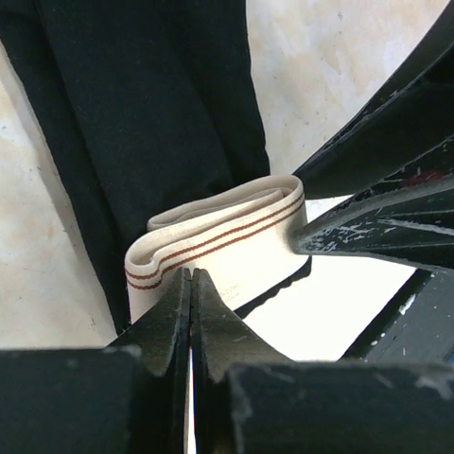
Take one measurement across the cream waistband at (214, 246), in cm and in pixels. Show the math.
True size: about 4.4 cm
Edges: (199, 201), (235, 307)
Apparent size = sqrt((235 - 199)^2 + (307 - 201)^2) = 112 px
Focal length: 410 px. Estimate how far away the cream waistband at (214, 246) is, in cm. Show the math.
Distance from the camera = focal length * true size / apparent size = 410 * 4.4 / 112 = 16.1 cm
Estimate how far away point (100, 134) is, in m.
0.144
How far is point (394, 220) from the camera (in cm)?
13.3
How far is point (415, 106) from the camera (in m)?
0.132
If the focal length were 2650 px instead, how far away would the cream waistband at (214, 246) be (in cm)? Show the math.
Distance from the camera = focal length * true size / apparent size = 2650 * 4.4 / 112 = 104.1 cm
